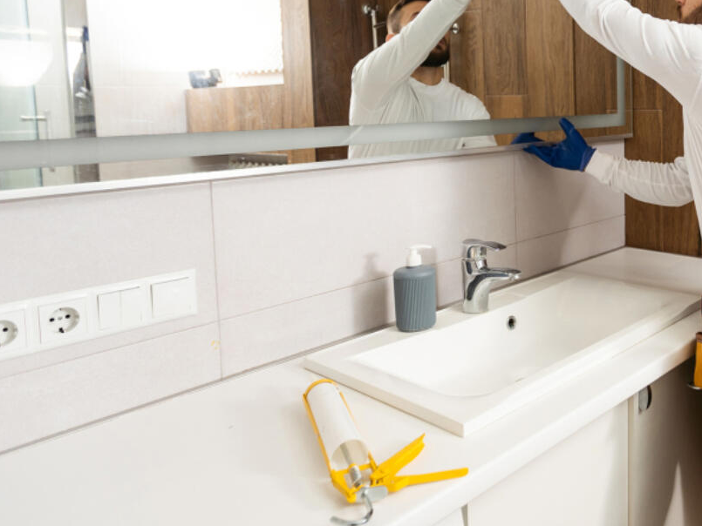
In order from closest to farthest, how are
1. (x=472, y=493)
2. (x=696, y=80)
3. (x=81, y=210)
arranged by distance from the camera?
(x=472, y=493)
(x=81, y=210)
(x=696, y=80)

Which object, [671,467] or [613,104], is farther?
[613,104]

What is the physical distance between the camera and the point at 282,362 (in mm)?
1335

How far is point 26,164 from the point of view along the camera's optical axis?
1.01 m

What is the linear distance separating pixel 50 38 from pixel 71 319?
399mm

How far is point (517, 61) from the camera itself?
1.70 meters

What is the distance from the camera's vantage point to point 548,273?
6.21 ft

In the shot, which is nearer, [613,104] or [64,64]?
[64,64]

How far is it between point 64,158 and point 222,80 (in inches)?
10.9

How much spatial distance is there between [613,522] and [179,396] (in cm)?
81

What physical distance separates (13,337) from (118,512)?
1.02 feet

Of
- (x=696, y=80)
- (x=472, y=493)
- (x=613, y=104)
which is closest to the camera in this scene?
(x=472, y=493)

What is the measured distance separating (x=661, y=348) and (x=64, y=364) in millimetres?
1039

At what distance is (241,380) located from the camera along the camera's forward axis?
4.14 ft

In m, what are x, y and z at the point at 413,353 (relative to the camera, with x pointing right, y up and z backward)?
(0.13, -0.18, -1.40)

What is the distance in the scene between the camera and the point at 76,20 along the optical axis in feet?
3.33

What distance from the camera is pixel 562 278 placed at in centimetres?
182

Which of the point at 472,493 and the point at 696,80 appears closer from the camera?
the point at 472,493

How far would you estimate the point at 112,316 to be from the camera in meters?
1.12

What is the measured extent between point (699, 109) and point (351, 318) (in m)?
0.82

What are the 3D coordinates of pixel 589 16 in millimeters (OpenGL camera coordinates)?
(507, 526, -1431)

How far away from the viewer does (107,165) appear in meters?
1.08

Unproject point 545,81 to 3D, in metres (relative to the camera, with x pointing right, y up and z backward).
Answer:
(0.51, 0.48, -1.80)
